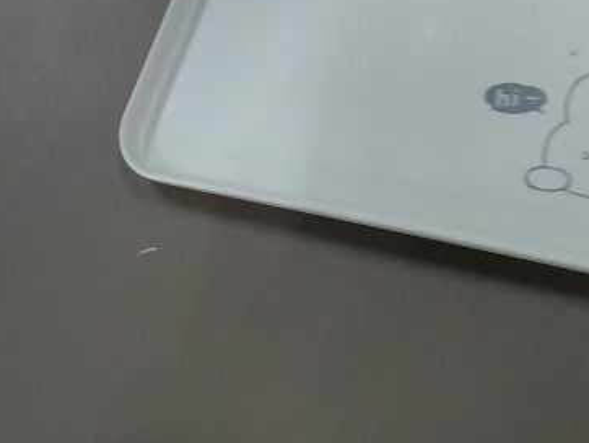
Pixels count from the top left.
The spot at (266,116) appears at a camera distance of 40.3cm.
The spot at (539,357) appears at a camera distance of 31.6cm.
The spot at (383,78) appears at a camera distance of 38.8cm.
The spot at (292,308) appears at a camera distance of 36.0cm.
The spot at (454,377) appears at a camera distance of 32.5cm.
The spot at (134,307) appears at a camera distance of 38.9cm.
